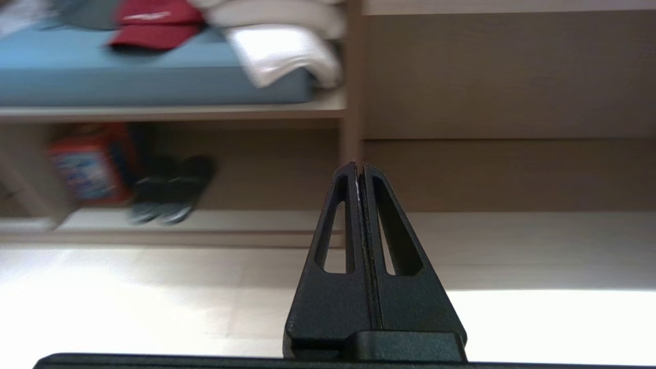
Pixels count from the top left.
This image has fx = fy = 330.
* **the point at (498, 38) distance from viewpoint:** 105.1 centimetres
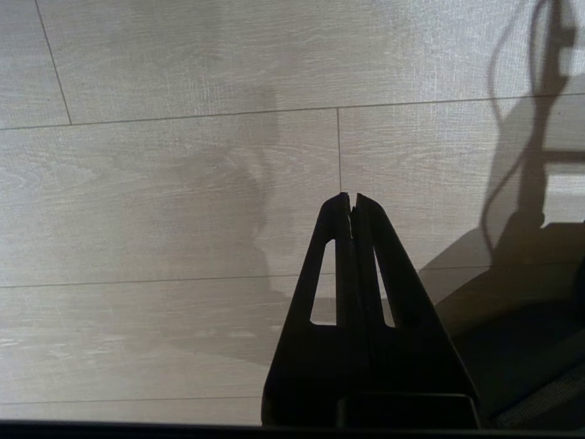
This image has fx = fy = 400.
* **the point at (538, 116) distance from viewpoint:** 39.5 centimetres
